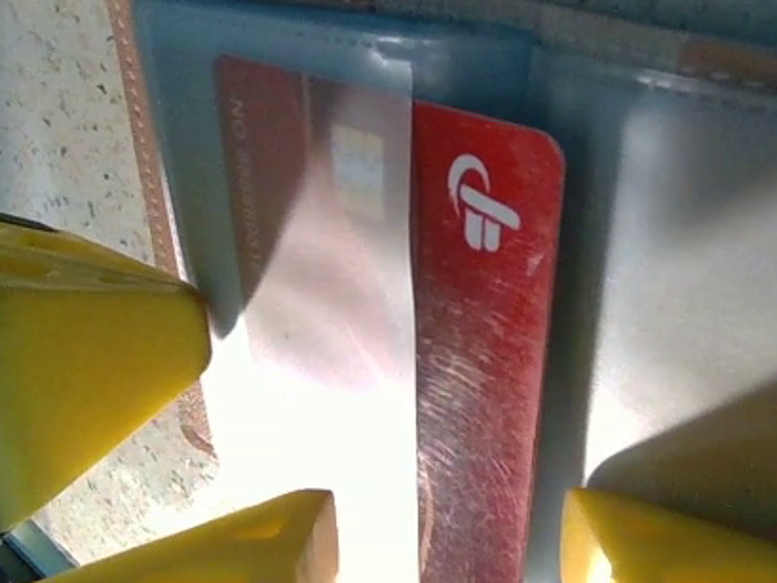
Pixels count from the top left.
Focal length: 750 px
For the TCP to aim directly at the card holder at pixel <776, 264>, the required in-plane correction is 3.1 centimeters to the right and 3.9 centimeters up.
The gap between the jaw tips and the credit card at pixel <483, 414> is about 1.5 centimeters.
